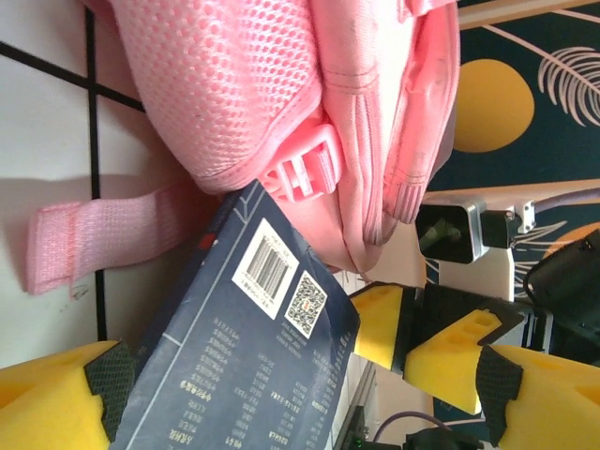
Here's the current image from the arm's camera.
How much further along its pointing direction must the tool tip go to reach the level of the pink backpack at pixel 320,98? No need to be exact.
Answer:
Looks like 78 millimetres.
left or right to line up w/ the navy book at pixel 245,352?
Answer:
Looks like left.
In the wrist image, what vertical offset does the pink webbing strap at pixel 80,238 have from the end effector's pointing axis? No need to be exact.
Answer:
Around 16 millimetres up, I think.
By how much should the gripper move forward to bring its tips level with the navy book at pixel 245,352? No need to be exact.
Answer:
Approximately 38 millimetres.
Would a move to the left bring the gripper in line with the pink webbing strap at pixel 80,238? True or false?
Answer:
true
How far forward, along the gripper's axis, is the pink webbing strap at pixel 80,238 from the tips of the jaws? No need to be exact.
Answer:
36 millimetres in the pointing direction.
How far must I translate sideways so my jaws align with the pink backpack at pixel 320,98? No need to be exact.
Answer:
6 millimetres right, roughly.
